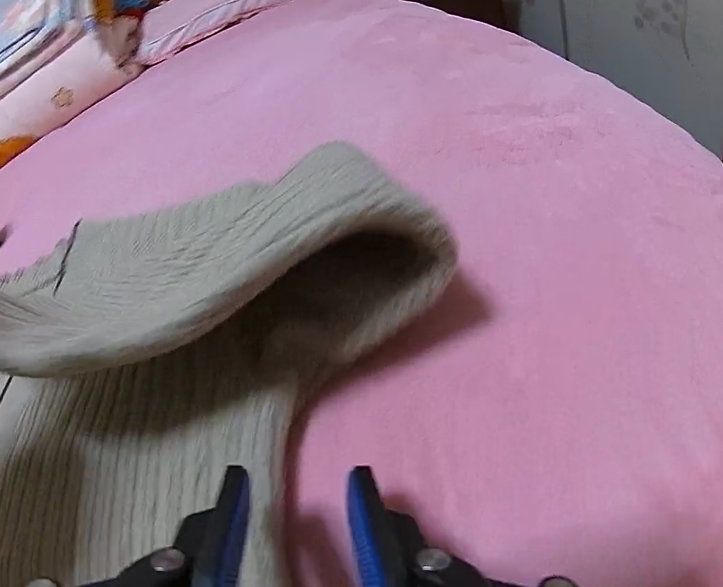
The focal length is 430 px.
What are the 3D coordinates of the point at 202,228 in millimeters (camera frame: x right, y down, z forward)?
(-106, -47, 276)

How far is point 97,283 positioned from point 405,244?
23.5 cm

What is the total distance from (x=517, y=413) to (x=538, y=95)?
0.297 meters

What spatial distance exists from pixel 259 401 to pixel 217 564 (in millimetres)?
98

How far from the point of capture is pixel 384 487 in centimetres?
13.6

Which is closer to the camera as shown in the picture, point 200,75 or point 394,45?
point 394,45

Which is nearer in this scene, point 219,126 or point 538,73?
point 538,73

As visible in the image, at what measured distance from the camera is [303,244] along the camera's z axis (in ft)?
0.475

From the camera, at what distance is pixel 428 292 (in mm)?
161

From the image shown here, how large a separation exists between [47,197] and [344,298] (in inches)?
23.82

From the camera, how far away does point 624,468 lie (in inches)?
4.71

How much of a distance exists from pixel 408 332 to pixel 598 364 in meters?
0.081

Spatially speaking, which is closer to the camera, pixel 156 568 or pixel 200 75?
pixel 156 568

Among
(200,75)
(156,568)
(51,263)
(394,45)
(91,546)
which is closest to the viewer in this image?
(156,568)

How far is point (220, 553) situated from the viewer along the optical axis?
7.3 centimetres

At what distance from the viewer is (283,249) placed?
0.475 ft

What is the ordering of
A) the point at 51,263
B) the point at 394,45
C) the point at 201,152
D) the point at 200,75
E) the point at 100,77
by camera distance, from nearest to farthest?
the point at 51,263 → the point at 201,152 → the point at 394,45 → the point at 200,75 → the point at 100,77

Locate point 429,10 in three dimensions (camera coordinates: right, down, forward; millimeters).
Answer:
(141, -517, 646)

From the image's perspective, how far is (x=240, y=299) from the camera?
148 millimetres

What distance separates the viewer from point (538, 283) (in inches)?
7.21

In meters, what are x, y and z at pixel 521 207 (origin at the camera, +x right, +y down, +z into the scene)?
(0.088, -0.049, 0.221)

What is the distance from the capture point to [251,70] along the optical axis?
59.6cm

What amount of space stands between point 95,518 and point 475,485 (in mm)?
164
